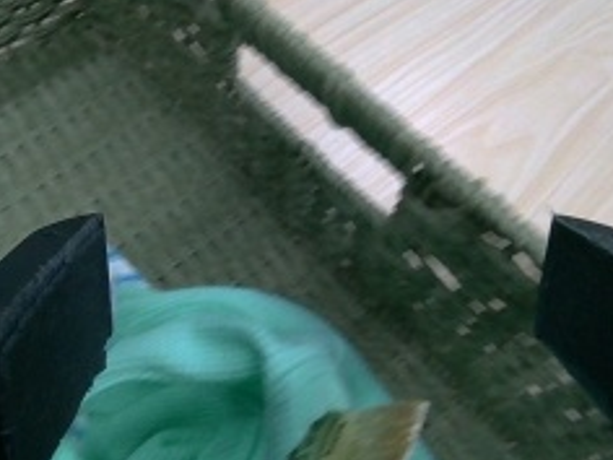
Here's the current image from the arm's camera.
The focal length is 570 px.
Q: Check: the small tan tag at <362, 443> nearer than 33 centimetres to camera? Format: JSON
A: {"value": true}
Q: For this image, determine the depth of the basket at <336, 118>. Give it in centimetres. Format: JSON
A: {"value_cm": 16.9}
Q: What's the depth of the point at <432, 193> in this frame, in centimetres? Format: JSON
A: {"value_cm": 15.9}
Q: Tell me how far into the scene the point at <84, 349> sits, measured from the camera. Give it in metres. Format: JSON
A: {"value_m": 0.085}
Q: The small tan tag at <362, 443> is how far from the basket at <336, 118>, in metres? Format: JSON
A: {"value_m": 0.093}
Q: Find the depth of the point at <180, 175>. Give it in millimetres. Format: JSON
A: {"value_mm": 275}
